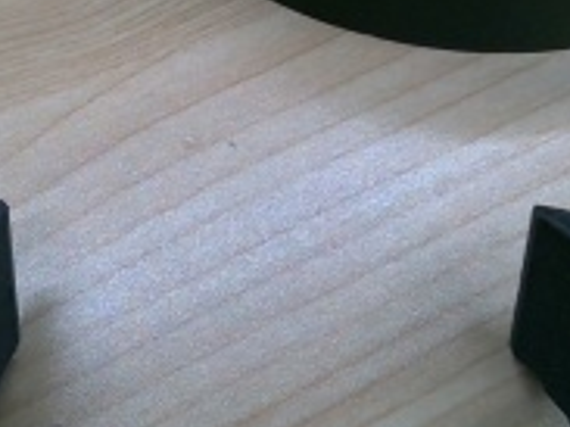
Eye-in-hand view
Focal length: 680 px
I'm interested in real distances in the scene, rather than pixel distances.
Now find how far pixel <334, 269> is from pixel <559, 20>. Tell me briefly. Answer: I get 68 millimeters.
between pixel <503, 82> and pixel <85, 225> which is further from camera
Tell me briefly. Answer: Looks like pixel <503, 82>.
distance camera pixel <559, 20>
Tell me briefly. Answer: I'd say 138 millimeters.
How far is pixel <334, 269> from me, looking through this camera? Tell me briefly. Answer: 118 millimeters.
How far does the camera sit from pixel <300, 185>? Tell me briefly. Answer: The depth is 125 millimeters.
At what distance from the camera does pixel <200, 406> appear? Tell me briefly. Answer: About 106 millimeters from the camera.
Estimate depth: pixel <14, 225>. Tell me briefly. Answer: Maybe 113 millimeters.
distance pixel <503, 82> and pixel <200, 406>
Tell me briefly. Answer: The distance is about 85 millimeters.
